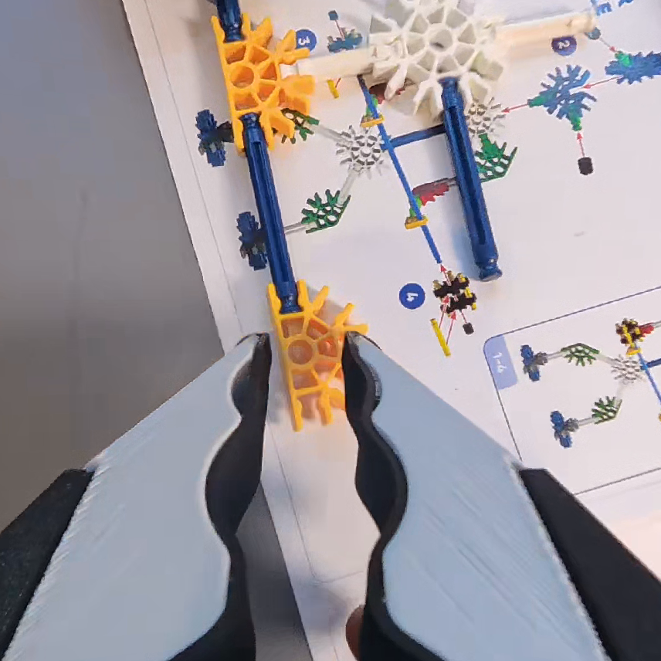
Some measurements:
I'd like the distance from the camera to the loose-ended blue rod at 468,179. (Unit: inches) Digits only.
6.8
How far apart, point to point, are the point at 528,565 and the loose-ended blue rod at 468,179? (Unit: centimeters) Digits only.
11.8
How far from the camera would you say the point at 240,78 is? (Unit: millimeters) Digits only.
177
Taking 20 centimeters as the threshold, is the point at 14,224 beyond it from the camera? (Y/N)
N
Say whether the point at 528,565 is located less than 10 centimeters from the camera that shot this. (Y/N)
Y
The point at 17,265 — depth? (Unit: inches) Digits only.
6.6
